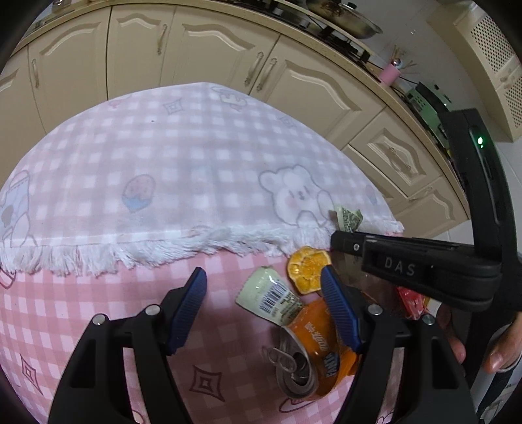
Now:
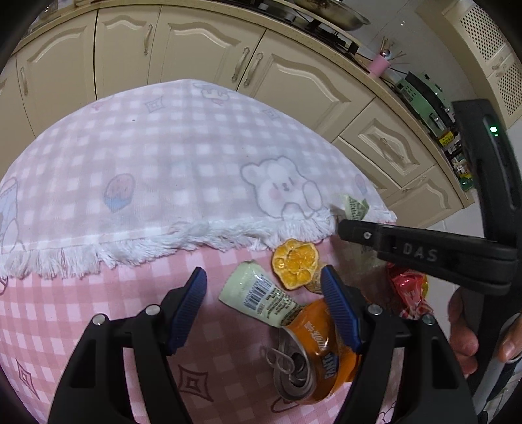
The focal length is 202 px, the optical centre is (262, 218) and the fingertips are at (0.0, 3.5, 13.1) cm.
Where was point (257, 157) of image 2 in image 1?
[274, 165]
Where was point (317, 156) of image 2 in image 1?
[330, 165]
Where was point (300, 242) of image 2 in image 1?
[314, 249]
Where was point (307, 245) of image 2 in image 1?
[320, 252]
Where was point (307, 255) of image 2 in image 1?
[320, 262]
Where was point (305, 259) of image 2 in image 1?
[318, 265]
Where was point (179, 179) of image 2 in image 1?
[200, 183]
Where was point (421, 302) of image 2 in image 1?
[424, 311]
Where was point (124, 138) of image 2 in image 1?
[143, 139]
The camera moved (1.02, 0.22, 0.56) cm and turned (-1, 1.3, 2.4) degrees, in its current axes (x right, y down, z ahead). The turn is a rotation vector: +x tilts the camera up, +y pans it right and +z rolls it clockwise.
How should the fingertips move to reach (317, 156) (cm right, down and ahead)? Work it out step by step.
Same point in image 1: (330, 165)
Lens distortion: small
Without the rotation = (330, 165) rotated by (1, -1.3, -2.4) degrees = (323, 159)
Shift in x = 323 - 317 = 6 px, too small to triangulate
Depth by eye ≈ 23.4 cm
Right of the camera ≈ 6.8 cm
Down from the camera ≈ -7.6 cm
From the fingertips = (right, down, depth) - fingertips = (6.8, -7.6, 23.4) - (0.0, 3.5, 13.1) = (6.8, -11.1, 10.3) cm
Is that point where the fingertips would close? no
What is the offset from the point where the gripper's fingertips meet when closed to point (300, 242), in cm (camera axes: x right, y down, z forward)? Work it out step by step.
Same point in image 1: (314, 249)
Lens distortion: too large to triangulate
Depth by eye ≈ 16.4 cm
Right of the camera = (x - centre x) × depth / focal length = (300 - 262) × 16.4 / 202 = 3.1 cm
Down from the camera = (y - centre y) × depth / focal length = (242 - 218) × 16.4 / 202 = 1.9 cm
From the fingertips = (right, down, depth) - fingertips = (3.1, 1.9, 16.4) - (0.0, 3.5, 13.1) = (3.1, -1.6, 3.3) cm
Is that point where the fingertips would close? no
